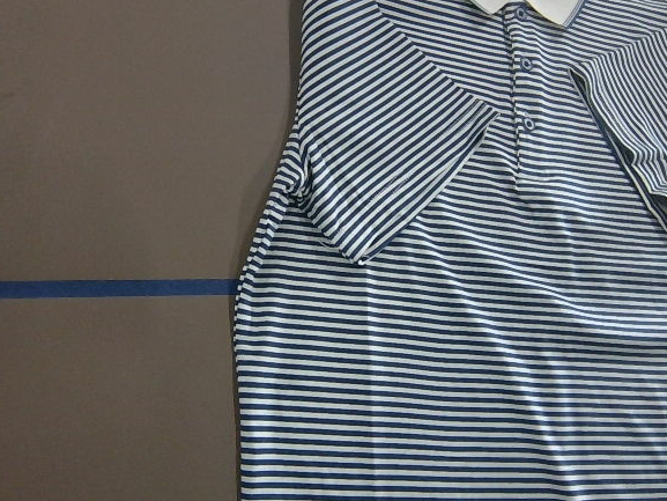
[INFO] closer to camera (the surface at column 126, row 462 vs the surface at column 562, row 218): surface at column 126, row 462
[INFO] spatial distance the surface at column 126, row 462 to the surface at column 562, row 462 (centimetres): 28
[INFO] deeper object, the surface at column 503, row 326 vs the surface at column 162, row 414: surface at column 503, row 326
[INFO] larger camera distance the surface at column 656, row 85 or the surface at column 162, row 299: surface at column 656, row 85
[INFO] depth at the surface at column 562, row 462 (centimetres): 37
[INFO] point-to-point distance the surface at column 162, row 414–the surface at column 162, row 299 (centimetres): 7
